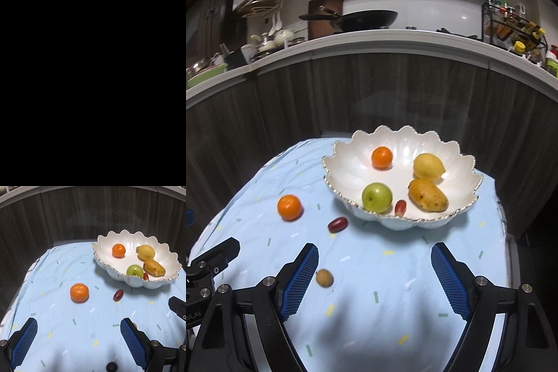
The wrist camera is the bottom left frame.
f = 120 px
Question: Is the orange at (x=79, y=292)'s width under 3 cm? Write 1 for yes and 0 for no.
Answer: 0

Question: Find the distance between the orange at (x=79, y=292) and the camera. Tell me briefly.
Answer: 26.4 cm, roughly.

